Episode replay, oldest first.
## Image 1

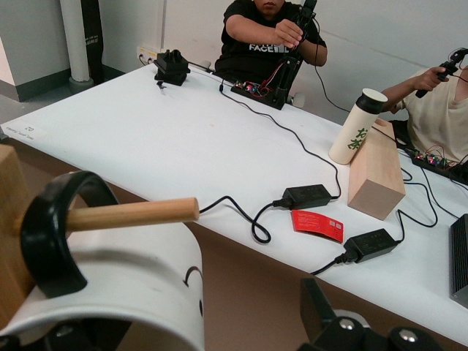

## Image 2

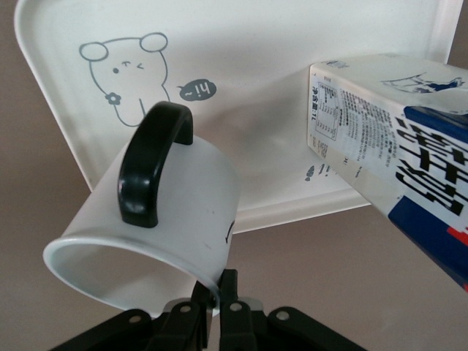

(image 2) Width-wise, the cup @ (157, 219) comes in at 0.077 m.
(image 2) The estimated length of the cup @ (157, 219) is 0.114 m.
